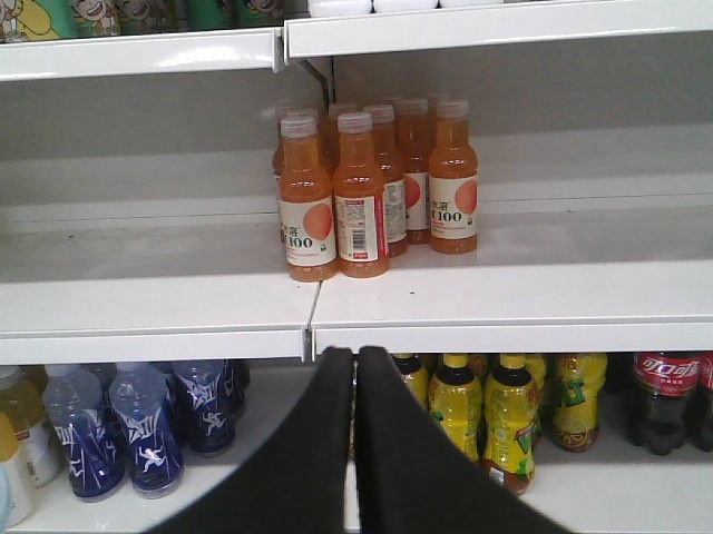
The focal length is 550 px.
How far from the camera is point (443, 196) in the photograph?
70.2cm

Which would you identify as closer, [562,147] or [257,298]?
[257,298]

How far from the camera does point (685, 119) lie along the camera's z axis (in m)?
0.798

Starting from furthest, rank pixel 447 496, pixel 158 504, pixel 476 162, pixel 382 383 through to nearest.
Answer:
pixel 158 504 > pixel 476 162 > pixel 382 383 > pixel 447 496

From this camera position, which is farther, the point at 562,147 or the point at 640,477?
the point at 562,147

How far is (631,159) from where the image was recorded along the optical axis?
825 millimetres

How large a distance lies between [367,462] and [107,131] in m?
0.898

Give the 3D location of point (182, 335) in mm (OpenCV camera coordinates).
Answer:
(-183, 90, 587)

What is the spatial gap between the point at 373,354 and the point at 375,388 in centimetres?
1.7

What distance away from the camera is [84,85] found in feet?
2.745

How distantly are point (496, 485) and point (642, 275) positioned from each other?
0.647m

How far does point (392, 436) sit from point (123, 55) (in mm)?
483

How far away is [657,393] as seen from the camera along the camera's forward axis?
2.392 feet

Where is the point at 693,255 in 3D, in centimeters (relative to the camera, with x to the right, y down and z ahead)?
(41.4, 0.5, 67.5)

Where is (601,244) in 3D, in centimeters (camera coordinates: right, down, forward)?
(32.4, -0.9, 72.5)

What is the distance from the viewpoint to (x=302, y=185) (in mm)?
639

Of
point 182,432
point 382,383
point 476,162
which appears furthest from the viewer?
point 182,432

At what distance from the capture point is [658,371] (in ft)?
2.350

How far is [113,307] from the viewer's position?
652 millimetres

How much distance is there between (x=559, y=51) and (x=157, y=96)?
0.594 metres

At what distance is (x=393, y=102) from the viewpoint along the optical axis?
0.726 metres

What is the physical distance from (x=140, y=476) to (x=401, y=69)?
0.678 metres
